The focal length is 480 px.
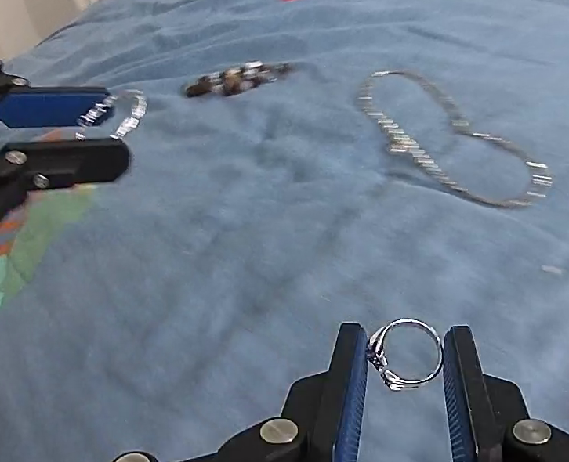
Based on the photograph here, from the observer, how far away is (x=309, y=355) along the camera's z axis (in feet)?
0.798

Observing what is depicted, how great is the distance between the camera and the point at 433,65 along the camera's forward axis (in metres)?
0.368

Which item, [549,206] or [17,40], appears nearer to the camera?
[549,206]

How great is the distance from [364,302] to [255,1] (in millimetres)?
421

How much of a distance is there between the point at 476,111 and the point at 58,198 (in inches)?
13.81

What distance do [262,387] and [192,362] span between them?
4.8 cm

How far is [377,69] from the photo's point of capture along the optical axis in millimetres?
380

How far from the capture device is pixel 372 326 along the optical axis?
0.794 ft

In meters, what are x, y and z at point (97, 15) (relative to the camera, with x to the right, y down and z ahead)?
(-0.335, -0.350, 0.720)

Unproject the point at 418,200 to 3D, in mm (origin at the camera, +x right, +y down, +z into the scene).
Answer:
(81, -19, 286)

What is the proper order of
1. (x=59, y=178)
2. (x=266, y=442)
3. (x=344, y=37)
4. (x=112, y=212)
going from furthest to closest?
(x=344, y=37)
(x=112, y=212)
(x=59, y=178)
(x=266, y=442)

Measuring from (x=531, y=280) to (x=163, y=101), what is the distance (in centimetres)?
35.0

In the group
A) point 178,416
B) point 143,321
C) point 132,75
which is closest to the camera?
point 178,416

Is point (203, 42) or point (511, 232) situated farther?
point (203, 42)

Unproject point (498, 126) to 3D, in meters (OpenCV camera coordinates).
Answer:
(0.148, -0.074, 0.309)

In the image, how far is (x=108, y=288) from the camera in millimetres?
318

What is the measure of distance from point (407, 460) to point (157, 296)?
181mm

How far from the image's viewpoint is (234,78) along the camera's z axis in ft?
1.391

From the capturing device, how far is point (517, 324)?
21.7cm

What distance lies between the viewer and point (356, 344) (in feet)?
0.363

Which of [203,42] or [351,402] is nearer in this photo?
[351,402]

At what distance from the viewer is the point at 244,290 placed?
11.13 inches

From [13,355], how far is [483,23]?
48.8cm
